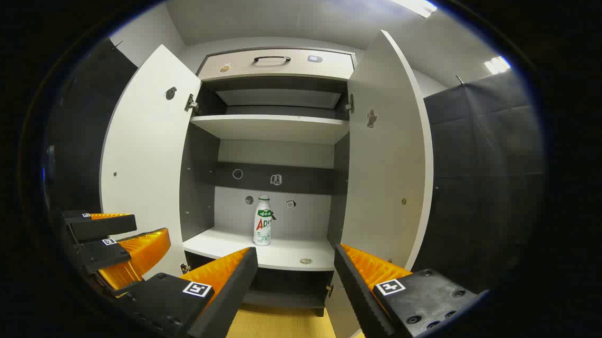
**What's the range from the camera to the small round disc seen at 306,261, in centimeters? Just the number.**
42.5

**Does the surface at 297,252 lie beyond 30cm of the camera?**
yep

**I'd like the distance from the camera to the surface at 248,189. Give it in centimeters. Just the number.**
62.4

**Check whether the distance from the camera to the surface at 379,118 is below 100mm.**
nope

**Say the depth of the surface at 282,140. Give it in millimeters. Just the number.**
636

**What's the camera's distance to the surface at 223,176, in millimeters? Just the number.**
622

